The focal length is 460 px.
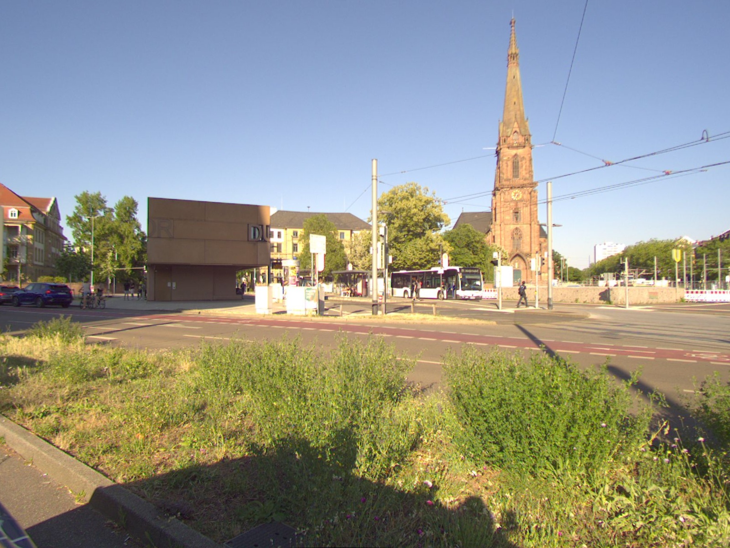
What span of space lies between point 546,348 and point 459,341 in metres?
2.08

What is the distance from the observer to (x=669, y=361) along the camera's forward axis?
8.93 m

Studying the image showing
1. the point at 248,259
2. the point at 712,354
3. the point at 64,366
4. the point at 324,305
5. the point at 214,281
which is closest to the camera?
the point at 64,366

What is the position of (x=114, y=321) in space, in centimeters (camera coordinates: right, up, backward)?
(-1088, -198, -1921)

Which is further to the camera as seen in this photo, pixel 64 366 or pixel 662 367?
pixel 662 367

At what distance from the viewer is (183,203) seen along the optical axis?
110 feet

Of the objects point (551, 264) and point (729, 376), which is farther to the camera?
point (551, 264)

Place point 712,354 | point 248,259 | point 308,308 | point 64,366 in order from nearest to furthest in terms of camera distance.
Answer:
point 64,366, point 712,354, point 308,308, point 248,259

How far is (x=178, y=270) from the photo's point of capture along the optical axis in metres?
36.5

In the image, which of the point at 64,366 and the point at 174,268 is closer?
the point at 64,366

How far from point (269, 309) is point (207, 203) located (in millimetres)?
15930

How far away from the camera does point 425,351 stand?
34.3ft

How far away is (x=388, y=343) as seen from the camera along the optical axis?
38.2 feet

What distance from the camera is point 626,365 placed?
29.1 feet

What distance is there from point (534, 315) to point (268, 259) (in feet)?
67.8

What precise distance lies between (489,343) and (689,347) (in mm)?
4756

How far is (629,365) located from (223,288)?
34338 mm

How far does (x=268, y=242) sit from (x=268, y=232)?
36.1 inches

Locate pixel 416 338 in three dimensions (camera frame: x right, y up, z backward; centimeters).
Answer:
(144, -173, -1283)

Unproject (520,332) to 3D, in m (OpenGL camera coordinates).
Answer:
(4.92, -1.79, -14.74)

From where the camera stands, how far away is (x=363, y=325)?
1624 centimetres

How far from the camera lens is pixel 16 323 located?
18.8 metres

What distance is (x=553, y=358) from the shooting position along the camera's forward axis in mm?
9447
